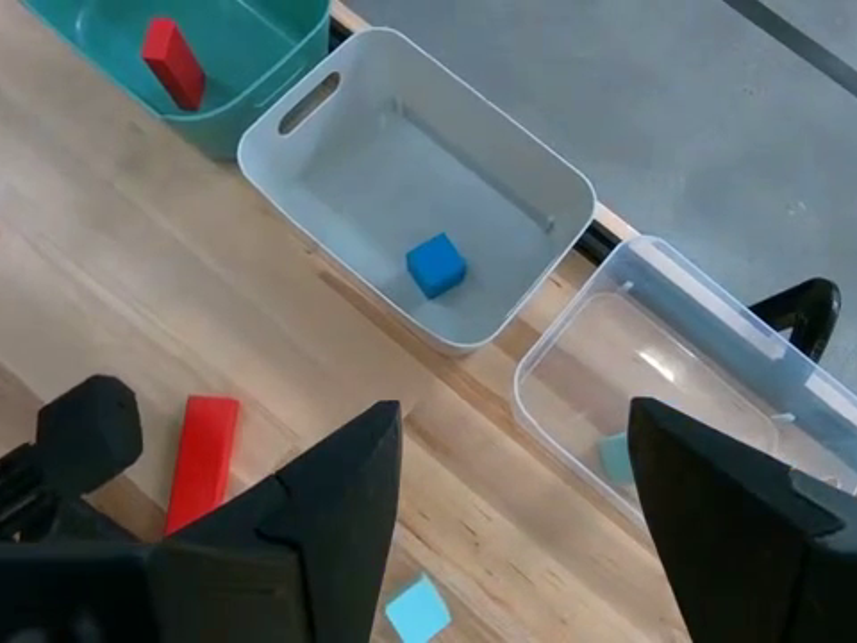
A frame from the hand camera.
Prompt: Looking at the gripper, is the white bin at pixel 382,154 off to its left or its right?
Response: I'm going with left.

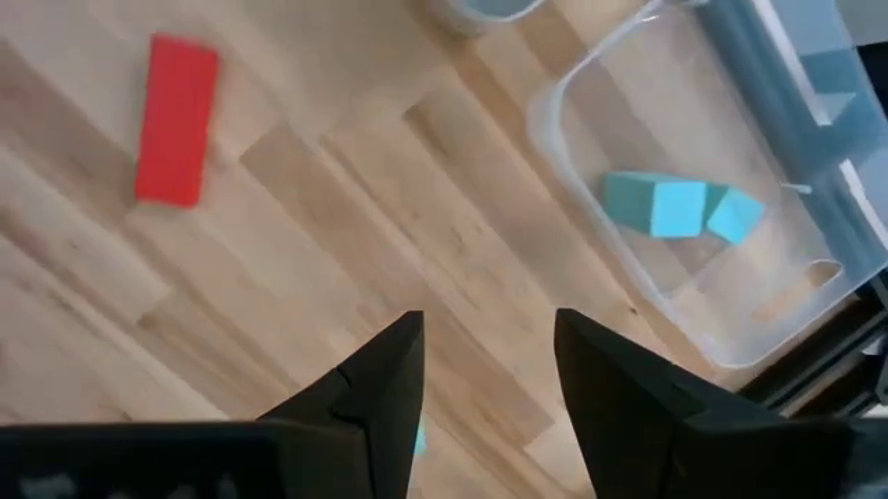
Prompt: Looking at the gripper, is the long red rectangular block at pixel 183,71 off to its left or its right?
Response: I'm going with left.

